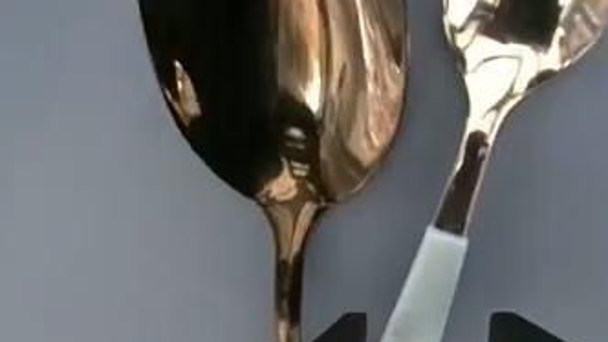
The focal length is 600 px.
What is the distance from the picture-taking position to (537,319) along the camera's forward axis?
0.346 ft

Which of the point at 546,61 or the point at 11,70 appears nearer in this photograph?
the point at 546,61

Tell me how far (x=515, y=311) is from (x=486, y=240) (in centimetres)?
1.5

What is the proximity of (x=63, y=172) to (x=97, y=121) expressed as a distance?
13mm

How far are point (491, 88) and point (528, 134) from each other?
0.47 inches

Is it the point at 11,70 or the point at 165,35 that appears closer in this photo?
the point at 165,35

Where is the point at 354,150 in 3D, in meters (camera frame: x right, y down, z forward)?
(0.008, -0.003, 0.094)

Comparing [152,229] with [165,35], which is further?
[152,229]

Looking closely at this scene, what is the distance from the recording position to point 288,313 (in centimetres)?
10.8

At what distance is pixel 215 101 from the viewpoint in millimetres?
95

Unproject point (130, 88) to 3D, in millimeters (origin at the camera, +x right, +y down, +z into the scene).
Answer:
(-30, -14, 112)

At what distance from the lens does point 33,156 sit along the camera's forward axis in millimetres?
119

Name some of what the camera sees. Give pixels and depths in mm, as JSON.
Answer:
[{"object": "darker spoon", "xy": [270, 53], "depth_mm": 90}, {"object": "silver spoon", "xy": [515, 46], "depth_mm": 92}]

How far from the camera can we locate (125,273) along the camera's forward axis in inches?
4.74

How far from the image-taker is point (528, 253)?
103 mm

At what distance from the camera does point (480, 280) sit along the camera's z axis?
106mm

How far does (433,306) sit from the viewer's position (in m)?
0.106
